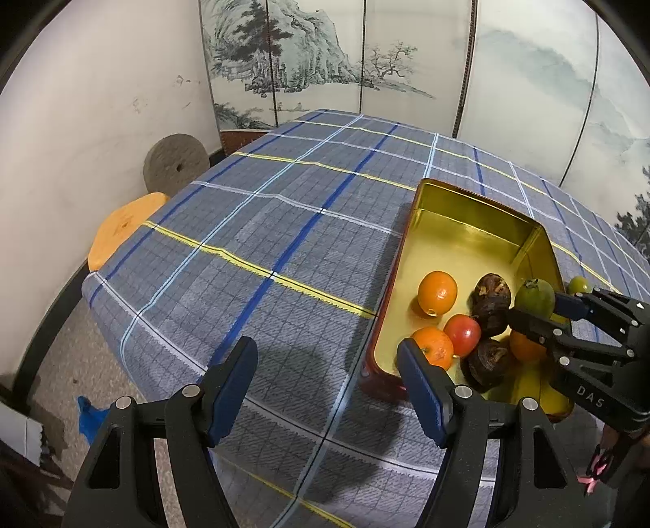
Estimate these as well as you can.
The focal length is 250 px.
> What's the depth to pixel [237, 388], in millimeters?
approximately 84 mm
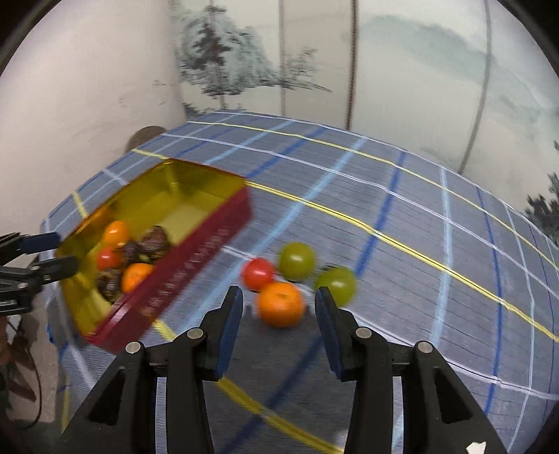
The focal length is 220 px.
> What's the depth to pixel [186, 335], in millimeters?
approximately 72 mm
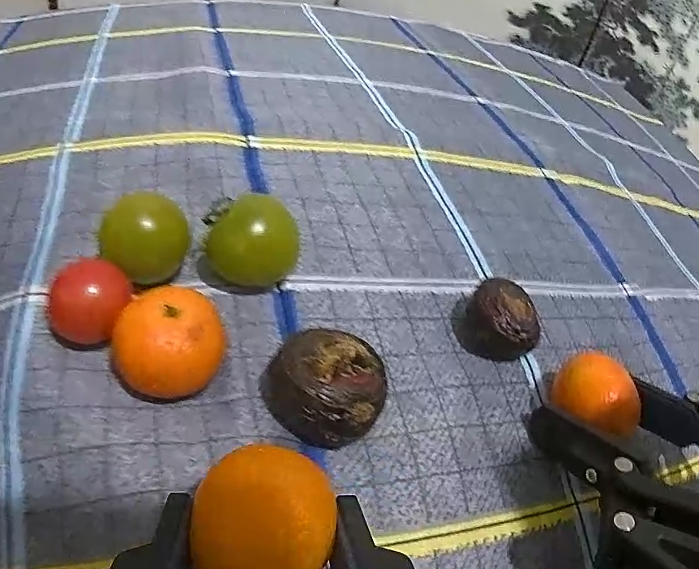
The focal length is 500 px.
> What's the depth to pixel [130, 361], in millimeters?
approximately 140 mm
